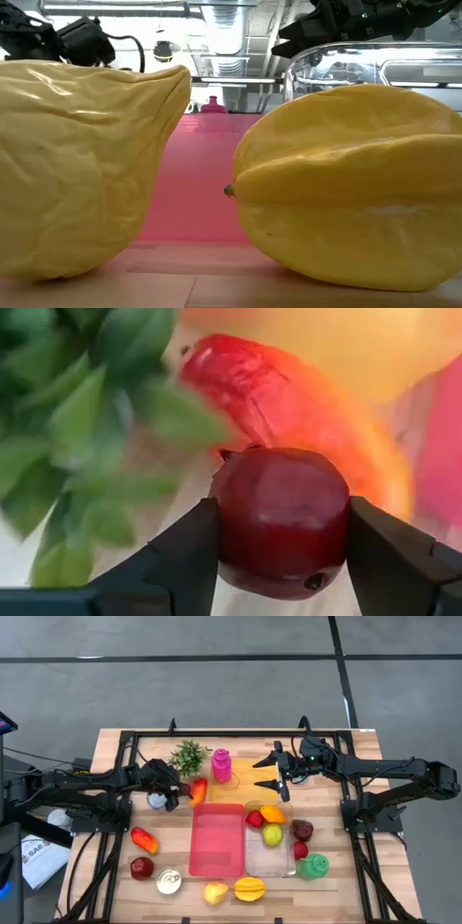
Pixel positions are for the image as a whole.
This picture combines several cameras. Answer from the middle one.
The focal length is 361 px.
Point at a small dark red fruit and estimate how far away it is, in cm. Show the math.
Pixel: (280, 519)
Endpoints: (276, 598), (281, 448)
Apparent size = √((281 - 276)² + (598 - 448)²) = 150 px
Real size ≈ 4.1 cm
Distance = focal length · real size / apparent size = 361 · 4.1 / 150 = 9.9 cm
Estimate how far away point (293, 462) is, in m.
0.10
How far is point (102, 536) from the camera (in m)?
0.08
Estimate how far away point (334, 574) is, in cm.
9.9
